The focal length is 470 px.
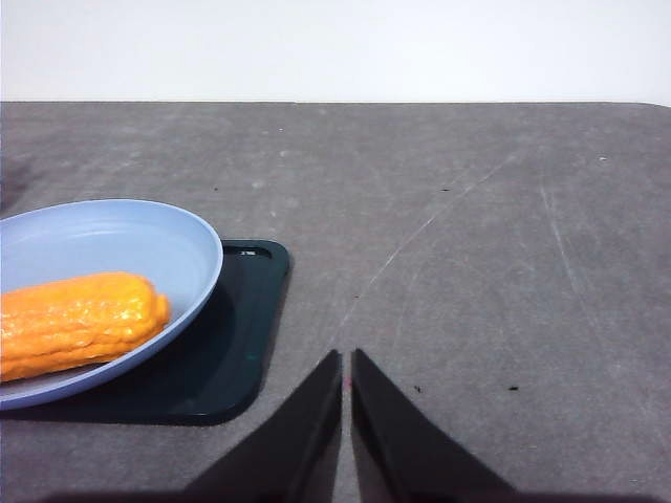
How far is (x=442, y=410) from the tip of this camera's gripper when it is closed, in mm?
145

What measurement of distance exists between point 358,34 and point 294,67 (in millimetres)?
100

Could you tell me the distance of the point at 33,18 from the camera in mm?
636

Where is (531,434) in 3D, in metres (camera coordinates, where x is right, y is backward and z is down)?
(0.093, -0.235, 0.091)

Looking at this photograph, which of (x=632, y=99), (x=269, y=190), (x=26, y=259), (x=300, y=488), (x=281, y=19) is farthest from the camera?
(x=632, y=99)

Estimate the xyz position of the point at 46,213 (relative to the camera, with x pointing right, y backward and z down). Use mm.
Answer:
(-223, -357, -28)

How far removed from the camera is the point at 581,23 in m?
0.635

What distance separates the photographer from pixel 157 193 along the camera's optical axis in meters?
0.453

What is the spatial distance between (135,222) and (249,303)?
123mm

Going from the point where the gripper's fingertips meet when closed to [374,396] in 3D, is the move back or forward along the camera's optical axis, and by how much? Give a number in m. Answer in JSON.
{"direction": "back", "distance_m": 0.031}

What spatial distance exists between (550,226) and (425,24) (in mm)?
375

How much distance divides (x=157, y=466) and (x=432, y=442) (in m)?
0.190

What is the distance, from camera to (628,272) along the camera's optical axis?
1.143 ft

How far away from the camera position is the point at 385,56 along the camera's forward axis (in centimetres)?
66.0

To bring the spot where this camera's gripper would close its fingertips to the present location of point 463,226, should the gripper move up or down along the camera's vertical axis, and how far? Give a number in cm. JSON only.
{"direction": "up", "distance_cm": 4.9}

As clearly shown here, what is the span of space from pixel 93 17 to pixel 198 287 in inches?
20.80

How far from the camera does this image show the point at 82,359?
23.8cm

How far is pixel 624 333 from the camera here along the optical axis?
29.5 cm

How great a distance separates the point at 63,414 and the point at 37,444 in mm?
17

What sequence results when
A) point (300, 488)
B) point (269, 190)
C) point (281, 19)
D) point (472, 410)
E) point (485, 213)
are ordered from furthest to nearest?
point (281, 19)
point (269, 190)
point (485, 213)
point (472, 410)
point (300, 488)

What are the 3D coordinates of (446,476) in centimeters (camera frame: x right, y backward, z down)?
(1.5, -6.8, 3.2)

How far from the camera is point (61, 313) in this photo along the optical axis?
0.236 m

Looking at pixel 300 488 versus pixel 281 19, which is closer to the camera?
pixel 300 488

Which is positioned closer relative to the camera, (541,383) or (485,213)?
(541,383)

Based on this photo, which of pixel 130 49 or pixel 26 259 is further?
pixel 130 49

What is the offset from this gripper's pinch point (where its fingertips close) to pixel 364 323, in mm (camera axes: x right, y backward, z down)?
(12, -179, 17)

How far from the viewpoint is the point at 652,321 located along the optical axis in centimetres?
30.4
